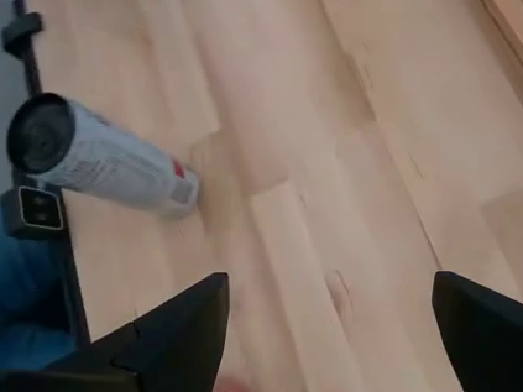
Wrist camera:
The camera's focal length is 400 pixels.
the can located at [97, 154] lateral side vs the fingertips:
Left.
the can located at [97, 154] forward separation from fingertips along the gripper's axis:
16.6 cm.
